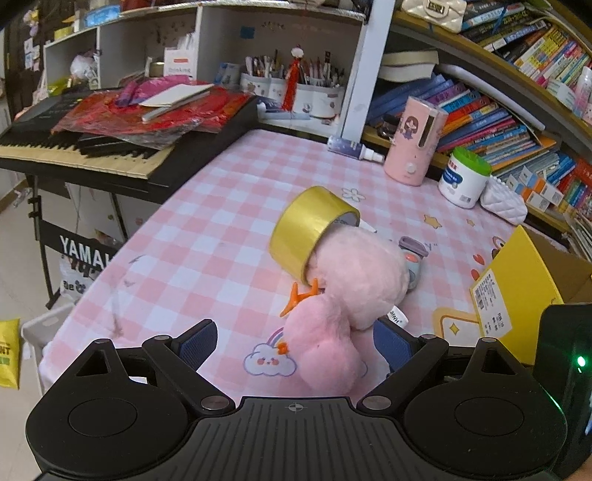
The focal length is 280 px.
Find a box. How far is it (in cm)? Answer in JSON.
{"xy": [529, 276], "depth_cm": 21.6}
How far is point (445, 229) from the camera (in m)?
0.424
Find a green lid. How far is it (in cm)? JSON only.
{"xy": [469, 159], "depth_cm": 44.0}
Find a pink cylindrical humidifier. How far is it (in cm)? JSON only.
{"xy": [422, 122], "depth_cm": 41.9}
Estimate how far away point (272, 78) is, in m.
0.661
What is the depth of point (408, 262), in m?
0.286
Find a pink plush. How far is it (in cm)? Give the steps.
Position in the image: (358, 266)
Edges: (324, 233), (393, 305)
Apparent size = sqrt((393 - 324)**2 + (305 - 233)**2) = 100 px
Real size ~ 8.8 cm
Distance = focal length * real size / apparent size = 280 * 8.8 / 100 = 24.6 cm
